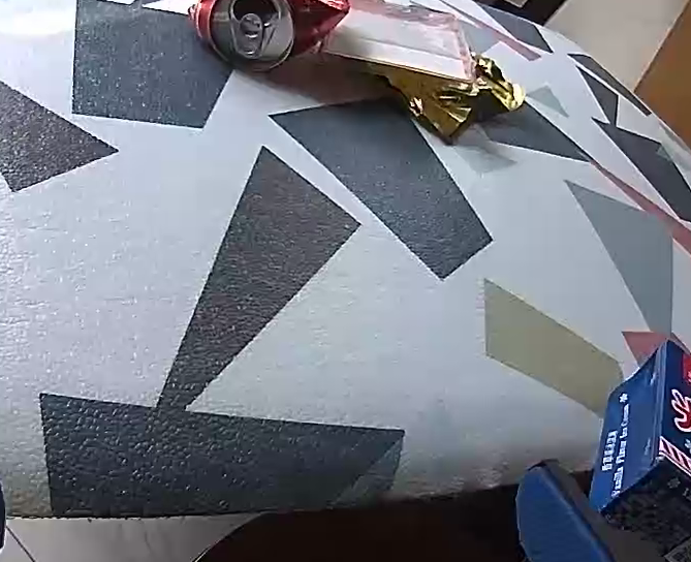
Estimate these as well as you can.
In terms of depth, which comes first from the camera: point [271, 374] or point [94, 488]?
point [94, 488]
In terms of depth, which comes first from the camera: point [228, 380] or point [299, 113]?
point [228, 380]
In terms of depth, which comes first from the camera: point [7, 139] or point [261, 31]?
point [7, 139]
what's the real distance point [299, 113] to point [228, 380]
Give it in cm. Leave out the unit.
18.8
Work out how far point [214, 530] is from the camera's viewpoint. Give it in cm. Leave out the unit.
65.6
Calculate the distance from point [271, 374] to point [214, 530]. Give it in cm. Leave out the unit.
52.3
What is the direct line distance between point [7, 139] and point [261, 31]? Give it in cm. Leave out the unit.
16.0
